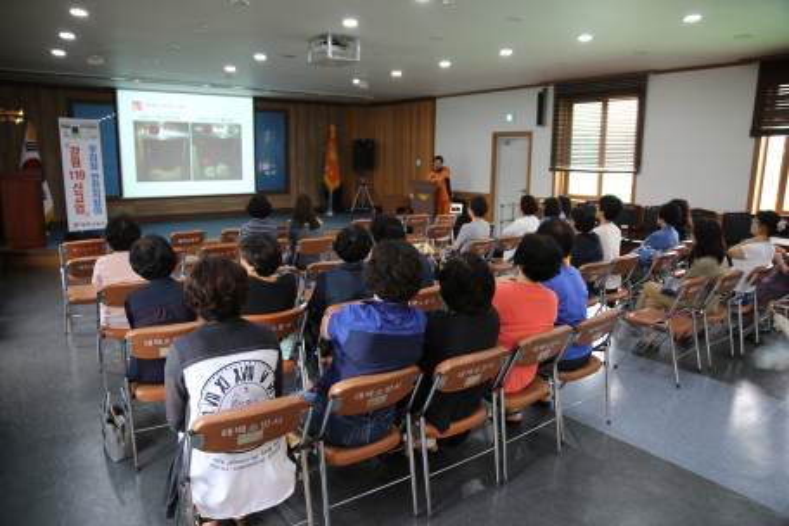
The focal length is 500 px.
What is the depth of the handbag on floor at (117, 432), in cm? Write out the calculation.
Endpoints: (114, 404), (119, 461)
Real size ≈ 32.1 cm
Apparent size = √((119 − 114)² + (461 − 404)²) = 57 px
Distance = focal length × real size ÷ apparent size = 500 × 32.1 ÷ 57 = 281.6 cm
